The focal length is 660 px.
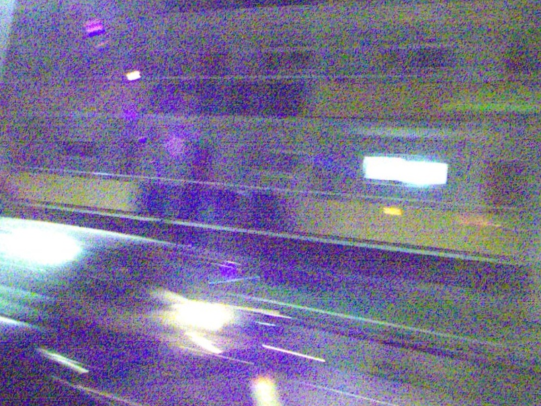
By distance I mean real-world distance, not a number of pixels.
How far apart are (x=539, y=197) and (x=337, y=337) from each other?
6.80m

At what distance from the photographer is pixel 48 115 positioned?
19.7 meters

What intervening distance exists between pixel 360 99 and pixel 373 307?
21.4 ft

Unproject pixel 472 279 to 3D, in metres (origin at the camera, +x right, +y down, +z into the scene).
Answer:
(4.62, 1.75, 16.35)

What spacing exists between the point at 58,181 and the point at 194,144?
4279 millimetres

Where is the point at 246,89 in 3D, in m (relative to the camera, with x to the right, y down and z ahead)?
(-0.66, -2.81, 17.33)

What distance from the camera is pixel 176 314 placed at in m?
3.86

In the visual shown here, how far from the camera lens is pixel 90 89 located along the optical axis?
760 inches

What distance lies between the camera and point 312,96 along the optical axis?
1665cm

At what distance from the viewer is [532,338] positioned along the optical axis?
3178 mm

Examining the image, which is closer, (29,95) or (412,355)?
(412,355)

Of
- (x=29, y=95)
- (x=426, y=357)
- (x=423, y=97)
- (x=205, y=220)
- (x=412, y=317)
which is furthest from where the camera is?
(x=29, y=95)

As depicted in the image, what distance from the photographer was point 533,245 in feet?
10.6

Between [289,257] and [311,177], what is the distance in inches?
85.0

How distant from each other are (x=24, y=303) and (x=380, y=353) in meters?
6.15

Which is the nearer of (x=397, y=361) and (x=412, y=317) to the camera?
(x=397, y=361)

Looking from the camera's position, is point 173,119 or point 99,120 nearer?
point 173,119

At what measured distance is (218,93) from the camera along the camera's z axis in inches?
695

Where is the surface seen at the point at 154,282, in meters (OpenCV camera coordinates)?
(-0.71, 0.47, 4.02)

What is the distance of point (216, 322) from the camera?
164 inches

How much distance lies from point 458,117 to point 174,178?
803 cm

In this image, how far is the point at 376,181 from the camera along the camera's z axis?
1741 centimetres

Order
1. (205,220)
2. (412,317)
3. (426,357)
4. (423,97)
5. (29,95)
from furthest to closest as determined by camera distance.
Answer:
(29,95)
(205,220)
(423,97)
(412,317)
(426,357)
